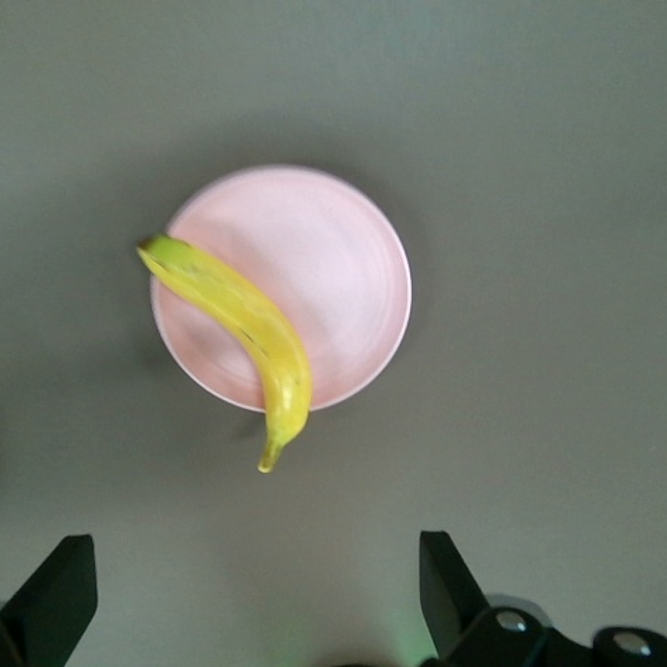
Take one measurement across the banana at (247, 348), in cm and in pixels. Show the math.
Real size ≈ 16.6 cm
Endpoints: (190, 245), (296, 434)
Size in pixels = √((296 - 190)² + (434 - 245)²) = 217 px
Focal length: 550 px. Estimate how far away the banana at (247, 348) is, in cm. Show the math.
Depth = focal length × real size / size in pixels = 550 × 16.6 / 217 = 42.1 cm
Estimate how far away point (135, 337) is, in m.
0.457
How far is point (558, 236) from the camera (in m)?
0.421
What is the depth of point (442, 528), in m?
0.540
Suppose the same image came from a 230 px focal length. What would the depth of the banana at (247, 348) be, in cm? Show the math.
Depth = focal length × real size / size in pixels = 230 × 16.6 / 217 = 17.6 cm
